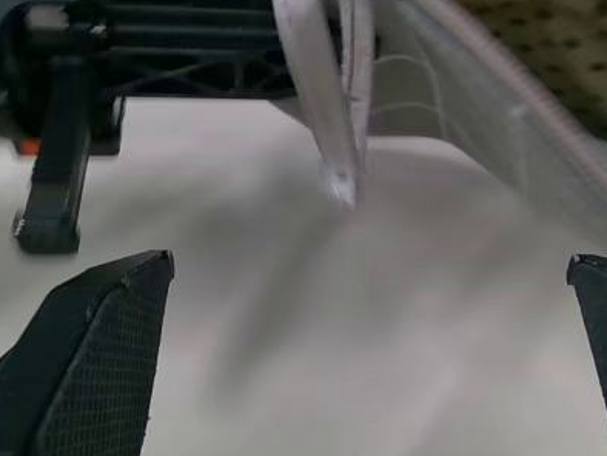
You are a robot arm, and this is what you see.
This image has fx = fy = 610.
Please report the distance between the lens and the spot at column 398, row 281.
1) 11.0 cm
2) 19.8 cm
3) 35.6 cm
2
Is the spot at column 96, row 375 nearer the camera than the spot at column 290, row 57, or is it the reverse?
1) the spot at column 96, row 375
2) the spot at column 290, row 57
1
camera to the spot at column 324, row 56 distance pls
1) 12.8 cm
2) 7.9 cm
1
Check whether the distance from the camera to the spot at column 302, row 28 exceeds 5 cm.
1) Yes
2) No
1
